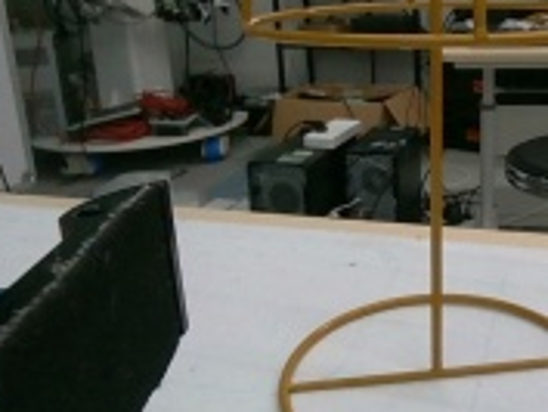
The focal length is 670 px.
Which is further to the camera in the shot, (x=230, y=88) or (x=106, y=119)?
(x=230, y=88)

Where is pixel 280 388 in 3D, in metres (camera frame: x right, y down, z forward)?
(0.005, 0.089, 0.340)

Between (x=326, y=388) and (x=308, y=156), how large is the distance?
1.417 meters

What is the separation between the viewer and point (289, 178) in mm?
1705

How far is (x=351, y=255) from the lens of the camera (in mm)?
486

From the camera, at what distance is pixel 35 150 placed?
285.4 cm

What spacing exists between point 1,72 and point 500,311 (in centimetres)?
208.2

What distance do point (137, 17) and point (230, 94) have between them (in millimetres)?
766

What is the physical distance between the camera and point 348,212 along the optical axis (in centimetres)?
184.5

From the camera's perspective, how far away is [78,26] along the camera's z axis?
286.3 cm

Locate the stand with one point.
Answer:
(438, 187)

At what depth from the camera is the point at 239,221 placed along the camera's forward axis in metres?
0.569

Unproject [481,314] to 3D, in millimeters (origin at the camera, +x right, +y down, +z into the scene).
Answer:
(123, 65, 388)

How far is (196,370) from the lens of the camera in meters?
0.372

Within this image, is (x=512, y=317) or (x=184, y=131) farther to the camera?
(x=184, y=131)

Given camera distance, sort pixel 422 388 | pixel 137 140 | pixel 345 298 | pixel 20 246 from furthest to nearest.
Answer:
pixel 137 140
pixel 20 246
pixel 345 298
pixel 422 388

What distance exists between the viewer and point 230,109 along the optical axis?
3.337 meters

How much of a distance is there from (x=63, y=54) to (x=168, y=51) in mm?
450
